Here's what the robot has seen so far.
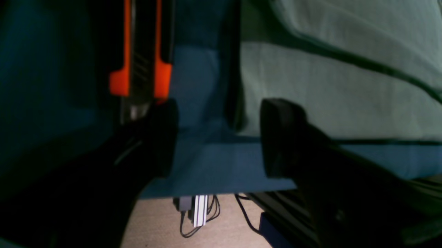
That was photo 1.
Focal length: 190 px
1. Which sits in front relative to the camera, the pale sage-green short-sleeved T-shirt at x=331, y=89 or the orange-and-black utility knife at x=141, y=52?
The orange-and-black utility knife.
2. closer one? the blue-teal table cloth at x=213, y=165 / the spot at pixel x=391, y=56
The blue-teal table cloth at x=213, y=165.
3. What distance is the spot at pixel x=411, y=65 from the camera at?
Approx. 20.2 centimetres.
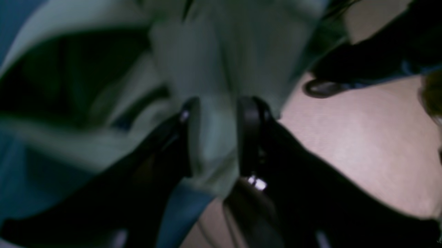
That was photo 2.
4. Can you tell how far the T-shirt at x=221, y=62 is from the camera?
Approx. 17.2 centimetres.
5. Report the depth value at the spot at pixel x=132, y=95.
Approx. 16.2 centimetres.
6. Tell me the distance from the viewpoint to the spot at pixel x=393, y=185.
Approx. 107.0 centimetres.
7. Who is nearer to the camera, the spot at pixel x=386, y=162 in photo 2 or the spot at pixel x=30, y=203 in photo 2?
The spot at pixel x=30, y=203 in photo 2.
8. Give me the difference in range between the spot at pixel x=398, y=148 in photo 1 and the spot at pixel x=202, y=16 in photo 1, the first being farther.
Approx. 9.8 centimetres.
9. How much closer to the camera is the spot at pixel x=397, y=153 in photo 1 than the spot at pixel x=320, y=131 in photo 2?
80.4 centimetres.
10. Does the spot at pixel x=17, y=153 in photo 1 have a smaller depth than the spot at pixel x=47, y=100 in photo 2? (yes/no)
Yes.
